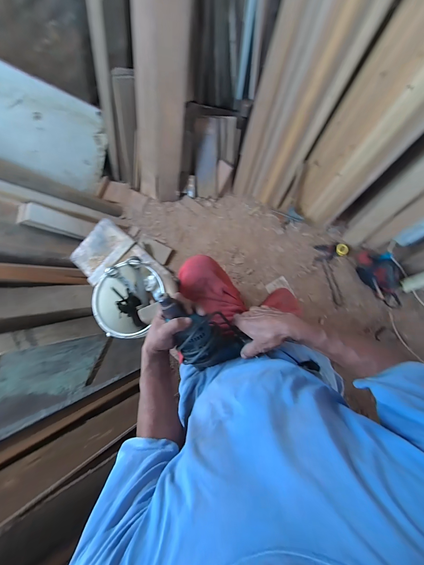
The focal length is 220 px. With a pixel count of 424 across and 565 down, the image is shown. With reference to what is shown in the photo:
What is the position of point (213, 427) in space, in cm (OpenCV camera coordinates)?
(0.3, 22.4, 34.5)

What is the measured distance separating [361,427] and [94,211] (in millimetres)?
1299

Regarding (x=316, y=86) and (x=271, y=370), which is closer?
(x=271, y=370)

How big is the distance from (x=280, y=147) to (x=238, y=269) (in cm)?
63.9

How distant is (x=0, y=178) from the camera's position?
94.5 cm

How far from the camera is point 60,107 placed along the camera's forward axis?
3.342ft

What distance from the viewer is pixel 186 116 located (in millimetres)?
1286

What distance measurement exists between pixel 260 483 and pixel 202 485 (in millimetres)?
64

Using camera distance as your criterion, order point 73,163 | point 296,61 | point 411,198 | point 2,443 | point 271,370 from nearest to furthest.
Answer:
point 271,370, point 2,443, point 296,61, point 411,198, point 73,163

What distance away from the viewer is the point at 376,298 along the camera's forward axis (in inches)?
47.55

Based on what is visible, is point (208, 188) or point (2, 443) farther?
point (208, 188)

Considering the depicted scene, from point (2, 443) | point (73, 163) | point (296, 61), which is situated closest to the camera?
point (2, 443)

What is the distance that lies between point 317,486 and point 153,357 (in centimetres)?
32.1

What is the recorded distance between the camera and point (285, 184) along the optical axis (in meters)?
1.201

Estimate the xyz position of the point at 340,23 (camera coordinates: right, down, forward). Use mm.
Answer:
(382, -771, 663)

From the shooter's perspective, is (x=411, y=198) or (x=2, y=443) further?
(x=411, y=198)

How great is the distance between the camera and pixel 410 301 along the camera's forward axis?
119.8 cm

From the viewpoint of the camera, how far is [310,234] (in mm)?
1321

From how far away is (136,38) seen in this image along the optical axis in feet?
2.853

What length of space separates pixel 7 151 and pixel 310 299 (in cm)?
163.6

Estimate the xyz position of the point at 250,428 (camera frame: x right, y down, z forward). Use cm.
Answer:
(5.1, 19.6, 29.8)

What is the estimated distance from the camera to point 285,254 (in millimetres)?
1350

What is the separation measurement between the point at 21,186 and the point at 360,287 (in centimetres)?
174.1
